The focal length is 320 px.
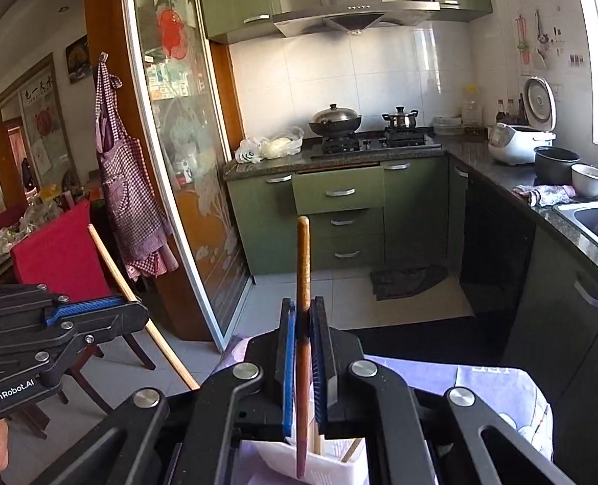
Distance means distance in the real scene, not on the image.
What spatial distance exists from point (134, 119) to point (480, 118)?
6.952 feet

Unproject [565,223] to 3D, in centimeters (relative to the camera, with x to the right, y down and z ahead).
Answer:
(76.2, -4.7, 66.0)

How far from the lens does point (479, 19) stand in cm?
145.0

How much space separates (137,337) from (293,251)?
116.2 centimetres

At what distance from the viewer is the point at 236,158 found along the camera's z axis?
192.3 cm

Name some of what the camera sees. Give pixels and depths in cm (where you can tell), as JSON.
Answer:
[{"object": "white holder", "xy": [331, 474], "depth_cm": 27.8}, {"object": "darker chopstick", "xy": [302, 305]}]

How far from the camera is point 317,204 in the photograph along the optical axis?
1.674m

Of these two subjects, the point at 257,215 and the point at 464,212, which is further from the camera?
the point at 257,215

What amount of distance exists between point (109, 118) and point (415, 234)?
1727 millimetres

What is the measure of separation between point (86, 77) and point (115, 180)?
74.38 inches

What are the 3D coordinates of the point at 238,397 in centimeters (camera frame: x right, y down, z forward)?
(-1.6, 4.1, 7.6)

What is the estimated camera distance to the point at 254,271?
208.4 cm

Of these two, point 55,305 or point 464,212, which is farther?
point 464,212

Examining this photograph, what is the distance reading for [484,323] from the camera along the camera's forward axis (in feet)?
4.229

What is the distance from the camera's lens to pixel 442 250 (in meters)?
1.840

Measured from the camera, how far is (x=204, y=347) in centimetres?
164.5

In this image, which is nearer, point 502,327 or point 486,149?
point 502,327

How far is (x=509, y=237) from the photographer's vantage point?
0.977m
